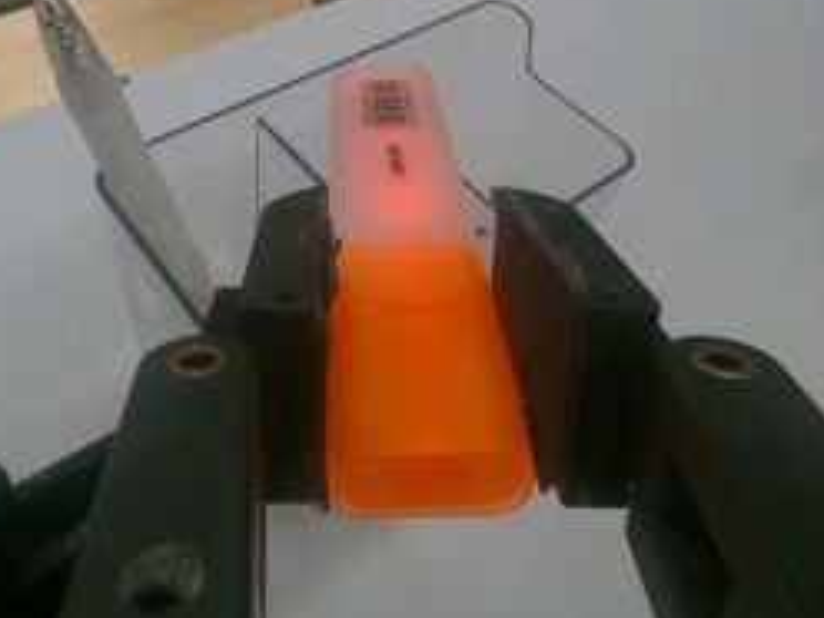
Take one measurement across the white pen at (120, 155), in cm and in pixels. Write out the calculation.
Physical size ~ 1.1 cm
Opposite edges: (97, 166), (145, 144)
Size in the image = sqrt((145 - 97)**2 + (166 - 144)**2) = 53 px
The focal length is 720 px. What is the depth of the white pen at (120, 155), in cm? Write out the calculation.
Distance = focal length * physical size / size in the image = 720 * 1.1 / 53 = 14.9 cm
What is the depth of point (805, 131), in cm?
34.7
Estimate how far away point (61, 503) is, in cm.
6.8
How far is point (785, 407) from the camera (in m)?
0.066
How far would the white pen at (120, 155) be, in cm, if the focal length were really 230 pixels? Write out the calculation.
Distance = focal length * physical size / size in the image = 230 * 1.1 / 53 = 4.8 cm
